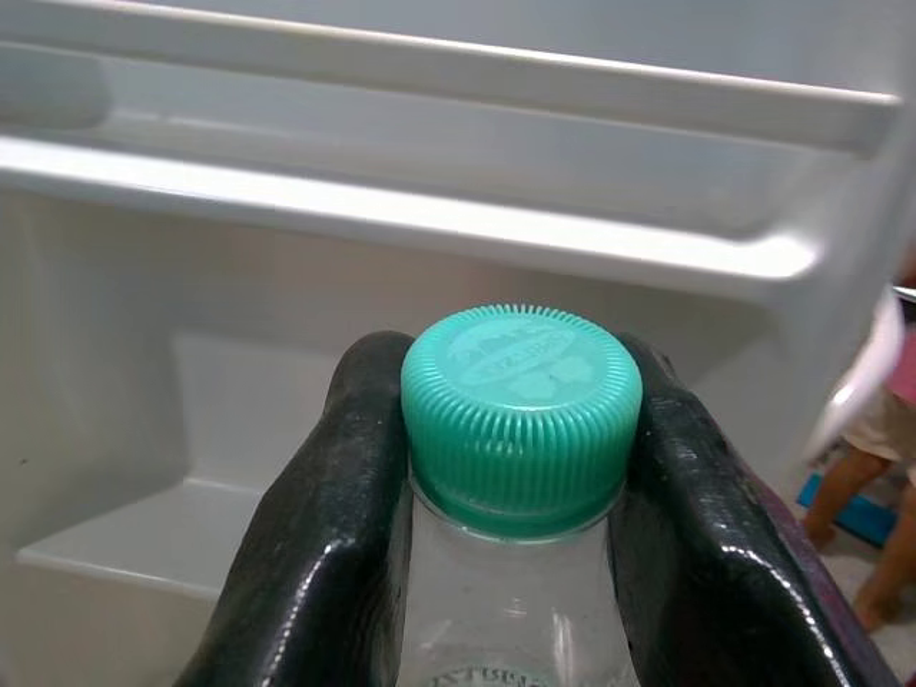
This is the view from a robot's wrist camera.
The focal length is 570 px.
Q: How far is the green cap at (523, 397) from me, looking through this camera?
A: It's roughly 0.067 m from the lens.
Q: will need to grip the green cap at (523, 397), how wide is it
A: Around 0.028 m across.
